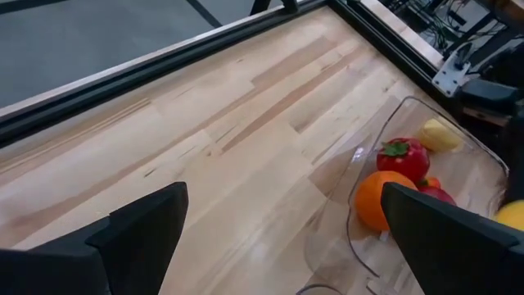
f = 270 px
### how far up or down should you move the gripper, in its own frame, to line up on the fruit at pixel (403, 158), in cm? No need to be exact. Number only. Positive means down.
8

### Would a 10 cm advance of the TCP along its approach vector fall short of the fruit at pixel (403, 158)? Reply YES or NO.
YES.

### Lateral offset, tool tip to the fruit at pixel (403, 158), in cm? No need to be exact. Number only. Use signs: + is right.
18

